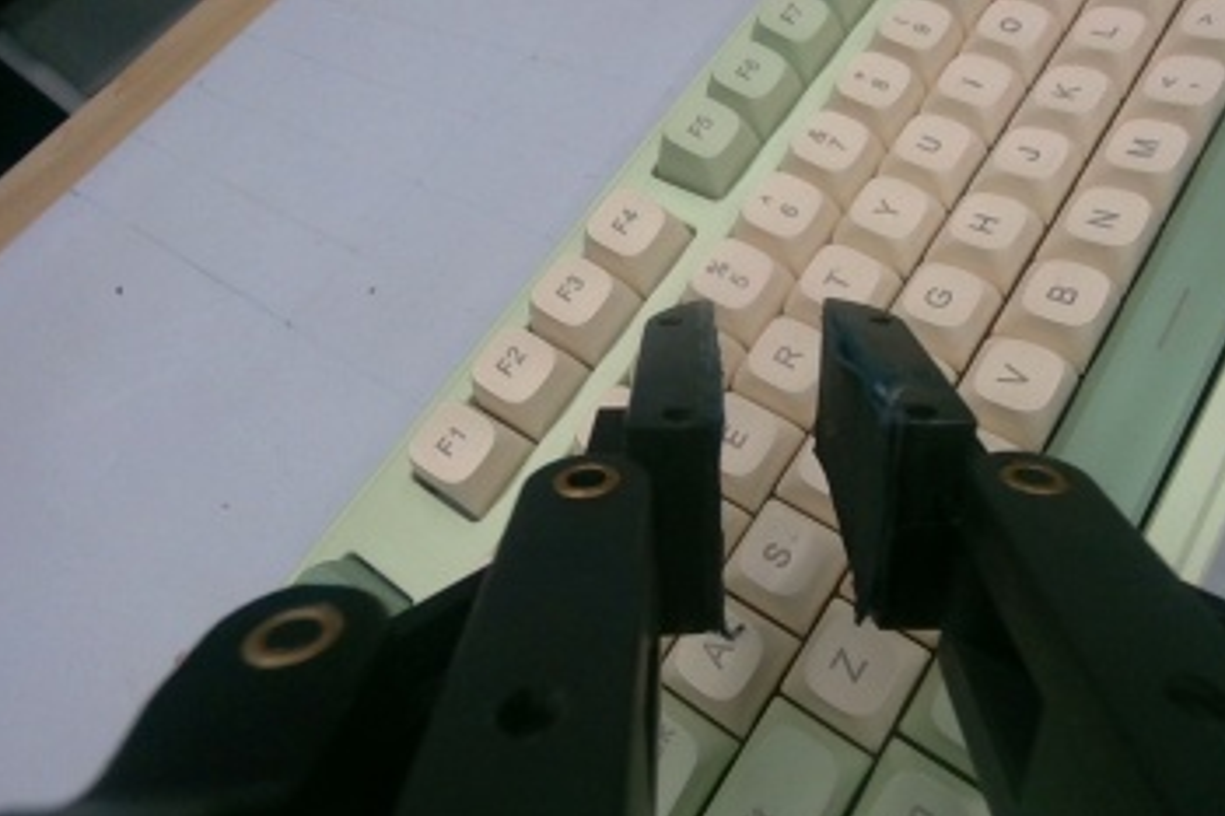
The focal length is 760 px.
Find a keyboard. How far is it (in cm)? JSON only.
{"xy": [1058, 173], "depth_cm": 14.9}
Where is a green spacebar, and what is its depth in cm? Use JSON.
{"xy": [1132, 408], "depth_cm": 12.5}
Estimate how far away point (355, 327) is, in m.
0.220
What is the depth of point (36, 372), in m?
0.247
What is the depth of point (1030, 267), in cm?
14.5
